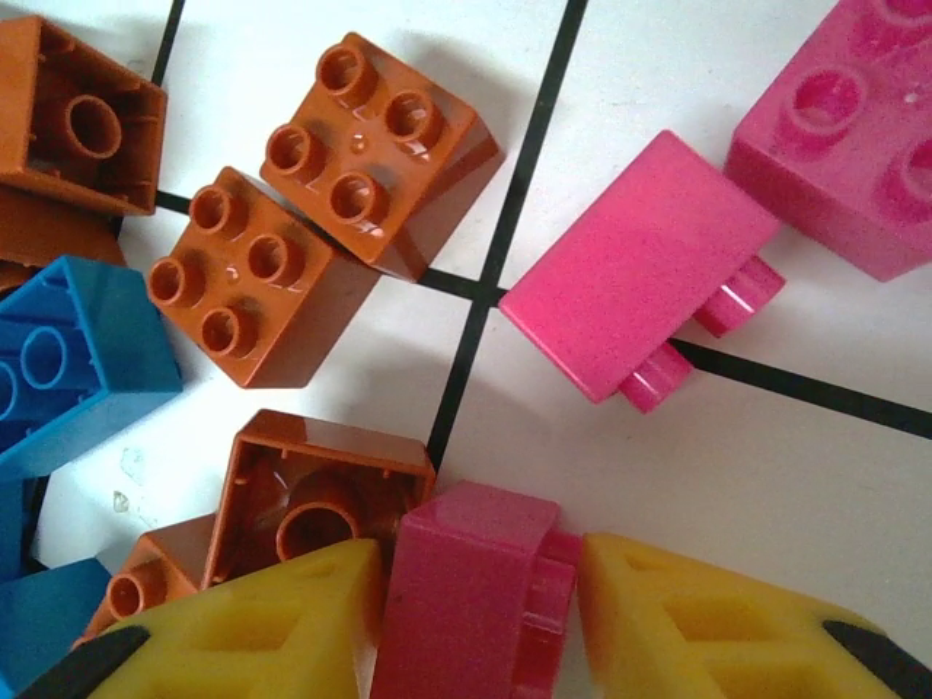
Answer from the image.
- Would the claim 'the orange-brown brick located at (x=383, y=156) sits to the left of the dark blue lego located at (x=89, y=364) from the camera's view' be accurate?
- No
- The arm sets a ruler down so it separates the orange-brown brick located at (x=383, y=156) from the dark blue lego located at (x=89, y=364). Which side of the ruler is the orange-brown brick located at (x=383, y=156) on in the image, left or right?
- Right
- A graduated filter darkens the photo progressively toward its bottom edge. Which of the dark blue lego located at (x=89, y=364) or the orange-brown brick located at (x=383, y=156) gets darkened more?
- The dark blue lego
